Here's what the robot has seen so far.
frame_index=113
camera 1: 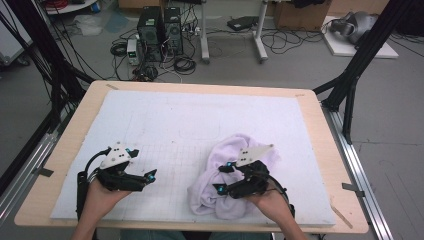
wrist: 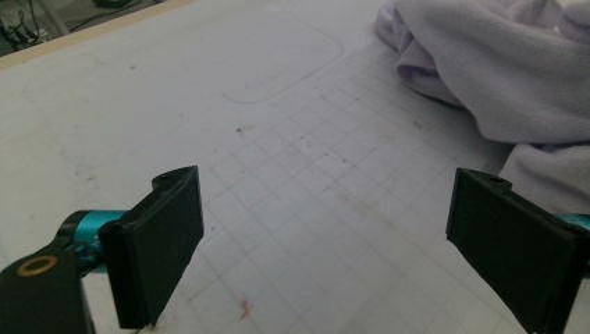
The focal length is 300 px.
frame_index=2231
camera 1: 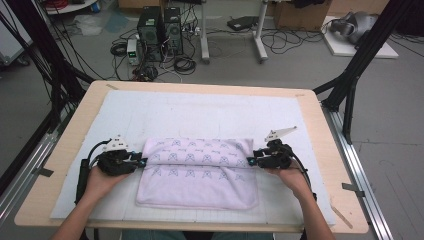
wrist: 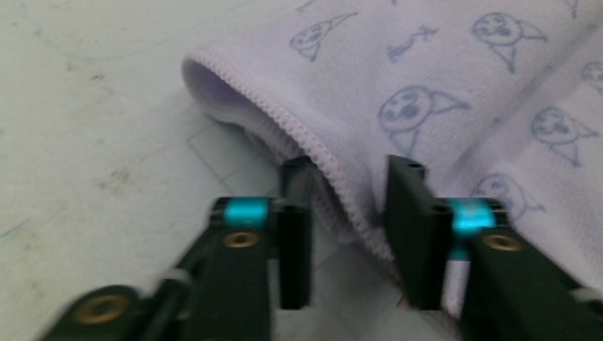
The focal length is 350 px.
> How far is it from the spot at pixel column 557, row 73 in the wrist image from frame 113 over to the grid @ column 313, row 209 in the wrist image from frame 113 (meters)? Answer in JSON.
{"result_m": 0.168}
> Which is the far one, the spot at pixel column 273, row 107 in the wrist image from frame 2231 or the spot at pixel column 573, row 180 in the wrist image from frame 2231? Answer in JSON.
{"result": "spot at pixel column 573, row 180 in the wrist image from frame 2231"}
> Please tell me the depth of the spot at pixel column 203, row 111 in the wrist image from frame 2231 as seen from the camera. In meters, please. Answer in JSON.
{"result_m": 0.145}
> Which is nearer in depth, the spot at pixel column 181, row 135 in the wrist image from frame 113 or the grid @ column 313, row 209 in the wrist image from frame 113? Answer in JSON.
{"result": "grid @ column 313, row 209 in the wrist image from frame 113"}
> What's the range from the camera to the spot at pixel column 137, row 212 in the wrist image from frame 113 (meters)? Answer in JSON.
{"result_m": 0.071}
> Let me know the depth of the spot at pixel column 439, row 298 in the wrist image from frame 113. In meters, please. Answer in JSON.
{"result_m": 0.163}
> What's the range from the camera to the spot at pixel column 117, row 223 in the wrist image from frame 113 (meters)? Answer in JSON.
{"result_m": 0.065}
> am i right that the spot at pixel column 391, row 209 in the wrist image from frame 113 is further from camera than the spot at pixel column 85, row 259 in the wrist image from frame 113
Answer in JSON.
{"result": true}
